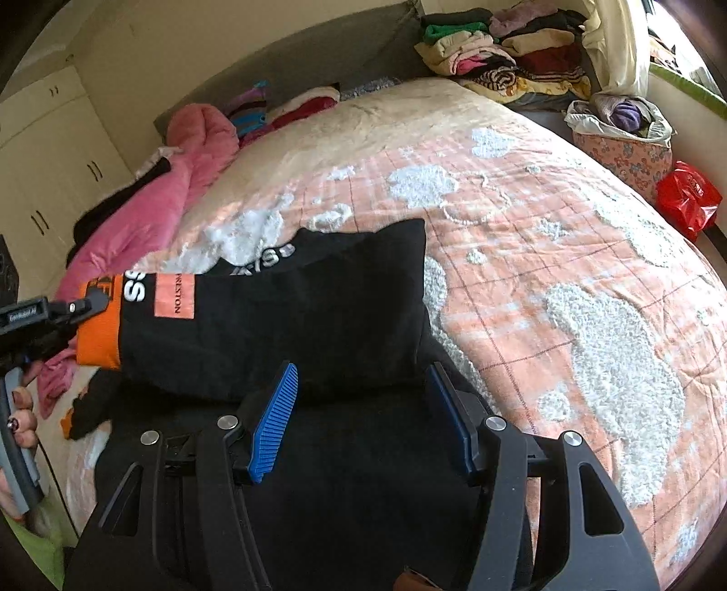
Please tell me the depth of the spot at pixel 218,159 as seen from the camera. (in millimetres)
1045 mm
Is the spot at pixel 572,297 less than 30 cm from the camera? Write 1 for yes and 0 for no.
1
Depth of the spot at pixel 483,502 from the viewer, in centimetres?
4.8 cm
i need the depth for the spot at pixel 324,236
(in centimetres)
31.2 cm
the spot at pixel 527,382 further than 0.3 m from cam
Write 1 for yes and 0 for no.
0
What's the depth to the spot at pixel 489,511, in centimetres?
4.2 cm
